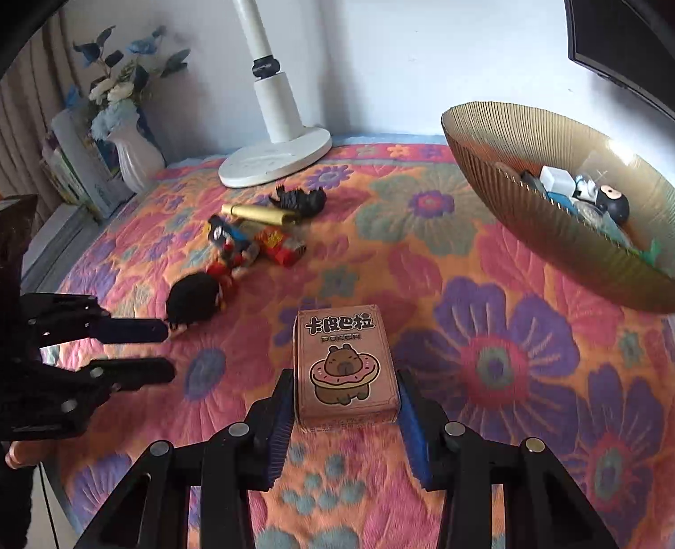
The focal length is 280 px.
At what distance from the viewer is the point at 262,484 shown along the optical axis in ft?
0.190

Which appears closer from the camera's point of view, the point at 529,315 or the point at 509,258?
the point at 529,315

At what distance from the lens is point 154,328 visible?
0.152m

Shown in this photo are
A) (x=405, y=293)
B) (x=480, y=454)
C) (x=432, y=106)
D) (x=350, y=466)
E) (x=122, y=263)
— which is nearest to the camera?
(x=480, y=454)

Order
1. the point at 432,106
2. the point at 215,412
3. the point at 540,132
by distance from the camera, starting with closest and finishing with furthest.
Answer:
the point at 215,412
the point at 540,132
the point at 432,106

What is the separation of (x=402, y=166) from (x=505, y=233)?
0.135 meters

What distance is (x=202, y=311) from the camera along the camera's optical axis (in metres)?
0.166

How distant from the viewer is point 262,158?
0.323 m

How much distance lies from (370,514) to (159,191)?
506mm

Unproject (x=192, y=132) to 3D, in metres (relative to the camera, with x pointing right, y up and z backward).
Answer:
(-0.308, 0.313, -0.475)

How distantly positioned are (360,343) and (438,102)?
36.0cm

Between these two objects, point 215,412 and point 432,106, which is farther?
point 432,106

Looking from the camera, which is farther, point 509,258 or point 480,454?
point 509,258

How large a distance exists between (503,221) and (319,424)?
0.149 metres

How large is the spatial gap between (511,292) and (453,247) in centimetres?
5.1

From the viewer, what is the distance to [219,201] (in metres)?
0.295

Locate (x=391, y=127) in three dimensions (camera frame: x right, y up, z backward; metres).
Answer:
(0.079, 0.223, -0.367)

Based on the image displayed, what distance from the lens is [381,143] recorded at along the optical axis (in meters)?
0.313

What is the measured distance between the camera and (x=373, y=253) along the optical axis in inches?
7.27

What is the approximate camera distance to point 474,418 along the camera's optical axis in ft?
0.328

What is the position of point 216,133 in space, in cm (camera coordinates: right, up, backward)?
(-24.0, 28.9, -46.2)

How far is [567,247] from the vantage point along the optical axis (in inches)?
3.72

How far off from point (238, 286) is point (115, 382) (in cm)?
11.0
